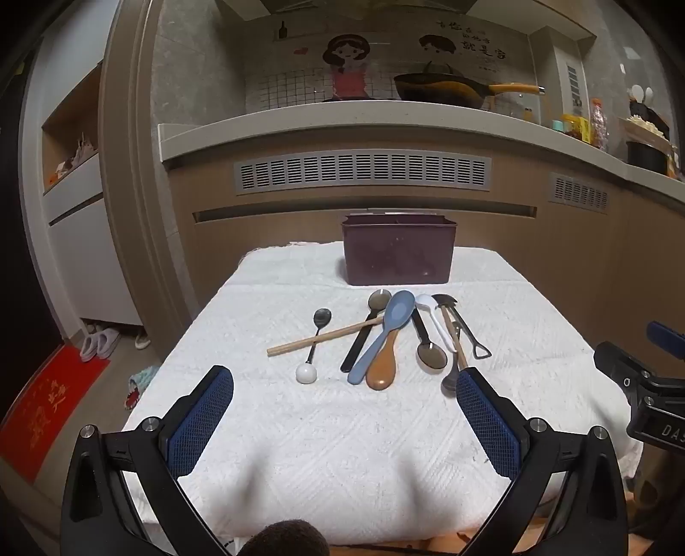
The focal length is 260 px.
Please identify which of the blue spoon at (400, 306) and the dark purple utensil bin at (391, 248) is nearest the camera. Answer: The blue spoon.
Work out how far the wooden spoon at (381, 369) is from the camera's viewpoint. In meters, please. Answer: 0.26 meters.
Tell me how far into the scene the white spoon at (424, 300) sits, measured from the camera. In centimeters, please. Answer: 38 centimeters.
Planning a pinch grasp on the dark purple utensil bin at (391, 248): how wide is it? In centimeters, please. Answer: 18 centimeters.
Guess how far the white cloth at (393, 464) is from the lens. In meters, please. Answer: 0.18 meters.
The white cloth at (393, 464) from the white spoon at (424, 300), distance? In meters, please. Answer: 0.25 meters.
